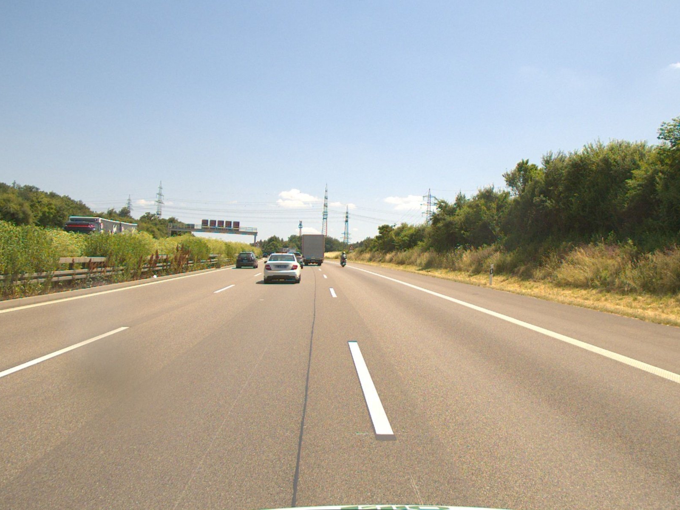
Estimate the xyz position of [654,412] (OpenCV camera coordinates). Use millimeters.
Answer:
(3137, 1501, 6766)

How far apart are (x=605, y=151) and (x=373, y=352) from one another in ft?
102

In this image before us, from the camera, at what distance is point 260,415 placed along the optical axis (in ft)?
21.3

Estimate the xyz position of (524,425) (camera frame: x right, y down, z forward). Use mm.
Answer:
(1666, 1468, 6155)

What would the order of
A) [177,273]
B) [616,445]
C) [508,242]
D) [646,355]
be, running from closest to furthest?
[616,445], [646,355], [177,273], [508,242]

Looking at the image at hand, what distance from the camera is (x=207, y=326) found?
14.3 metres

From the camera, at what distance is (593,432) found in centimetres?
596

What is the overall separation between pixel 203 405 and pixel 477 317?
1110 cm

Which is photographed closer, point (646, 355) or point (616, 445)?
point (616, 445)

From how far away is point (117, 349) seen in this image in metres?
10.9

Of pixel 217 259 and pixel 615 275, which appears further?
pixel 217 259

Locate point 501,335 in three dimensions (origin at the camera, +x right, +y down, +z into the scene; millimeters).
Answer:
(3136, 1489, 13232)

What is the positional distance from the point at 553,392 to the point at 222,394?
371cm

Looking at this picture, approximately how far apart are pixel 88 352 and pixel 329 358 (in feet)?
12.2

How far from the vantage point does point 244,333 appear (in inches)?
514

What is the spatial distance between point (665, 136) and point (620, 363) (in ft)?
69.7

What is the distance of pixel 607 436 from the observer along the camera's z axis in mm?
5890

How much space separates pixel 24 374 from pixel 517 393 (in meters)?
5.98

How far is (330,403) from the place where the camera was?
7092 millimetres

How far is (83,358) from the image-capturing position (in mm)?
9975

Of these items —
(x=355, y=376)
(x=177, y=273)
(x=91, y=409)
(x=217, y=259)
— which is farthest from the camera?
(x=217, y=259)

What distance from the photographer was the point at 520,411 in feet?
22.2

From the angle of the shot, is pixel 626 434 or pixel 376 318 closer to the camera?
pixel 626 434
